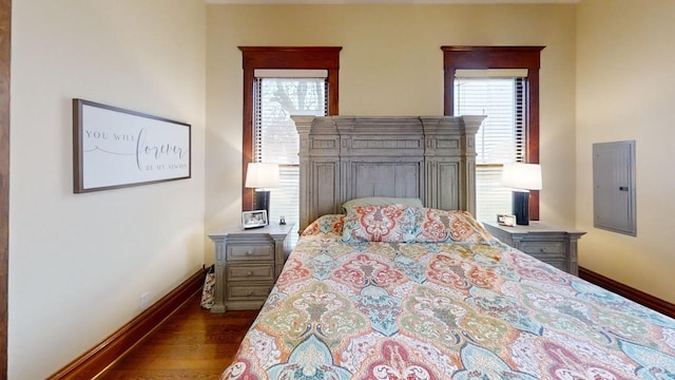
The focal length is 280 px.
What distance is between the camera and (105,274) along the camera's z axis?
185 cm

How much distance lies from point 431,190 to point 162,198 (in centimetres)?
252

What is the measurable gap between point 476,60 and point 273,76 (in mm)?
2184

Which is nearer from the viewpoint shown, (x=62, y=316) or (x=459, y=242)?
(x=62, y=316)

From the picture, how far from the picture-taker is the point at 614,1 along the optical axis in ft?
8.86

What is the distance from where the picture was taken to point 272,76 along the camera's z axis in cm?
307

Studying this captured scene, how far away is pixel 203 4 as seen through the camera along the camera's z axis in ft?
9.87

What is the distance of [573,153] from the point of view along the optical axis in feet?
10.2

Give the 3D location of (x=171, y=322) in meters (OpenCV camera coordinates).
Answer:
(-1.40, 1.12, 2.40)

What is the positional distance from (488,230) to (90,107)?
339 centimetres

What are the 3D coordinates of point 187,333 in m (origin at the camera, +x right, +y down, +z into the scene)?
(-1.19, 1.14, 2.26)

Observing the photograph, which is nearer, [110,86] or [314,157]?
[110,86]

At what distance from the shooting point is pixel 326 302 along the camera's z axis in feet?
4.11

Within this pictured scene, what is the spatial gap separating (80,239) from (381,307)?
1.78m

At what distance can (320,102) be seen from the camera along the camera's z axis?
10.2 feet

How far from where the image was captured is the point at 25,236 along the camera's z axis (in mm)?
1397

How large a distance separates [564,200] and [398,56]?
94.6 inches

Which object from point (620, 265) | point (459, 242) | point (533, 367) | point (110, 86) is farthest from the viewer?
point (620, 265)

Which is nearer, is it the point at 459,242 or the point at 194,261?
the point at 459,242

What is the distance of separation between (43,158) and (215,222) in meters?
1.73

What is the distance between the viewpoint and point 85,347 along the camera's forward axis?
1732 mm

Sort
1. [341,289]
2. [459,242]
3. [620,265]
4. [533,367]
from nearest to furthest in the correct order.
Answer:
[533,367], [341,289], [459,242], [620,265]

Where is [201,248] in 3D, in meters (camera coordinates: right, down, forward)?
(-1.48, 0.64, 3.10)
